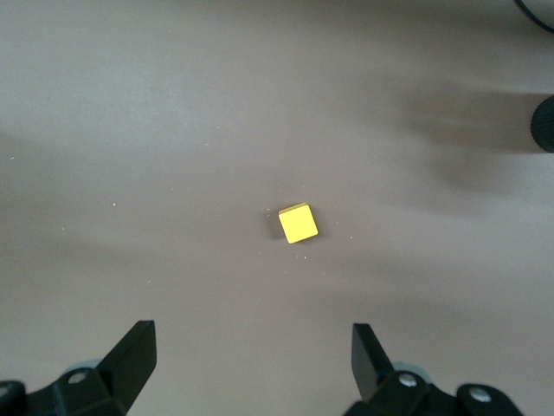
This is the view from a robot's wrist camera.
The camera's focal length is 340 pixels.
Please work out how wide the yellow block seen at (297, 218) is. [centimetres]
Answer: About 4.9cm.
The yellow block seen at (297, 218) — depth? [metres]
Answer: About 0.524m from the camera.
